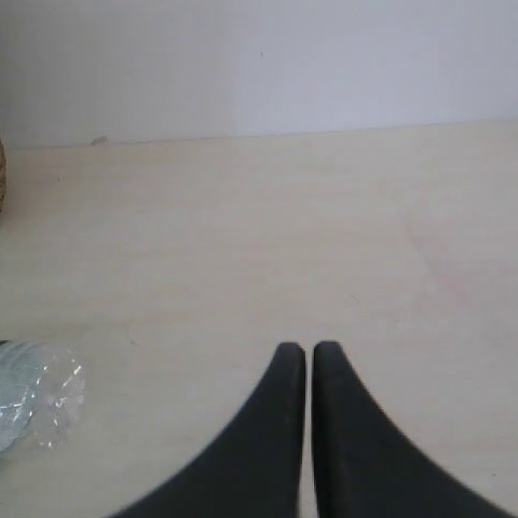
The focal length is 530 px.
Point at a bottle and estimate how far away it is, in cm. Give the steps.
Location: (28, 383)
Endpoints: (28, 342), (28, 449)
Apparent size = 449 − 342 = 107 px
True size ≈ 6.3 cm
Depth = focal length × true size / apparent size = 530 × 6.3 / 107 = 31.2 cm
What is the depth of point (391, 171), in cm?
57.6
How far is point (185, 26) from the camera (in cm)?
58.8
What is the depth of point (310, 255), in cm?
45.2
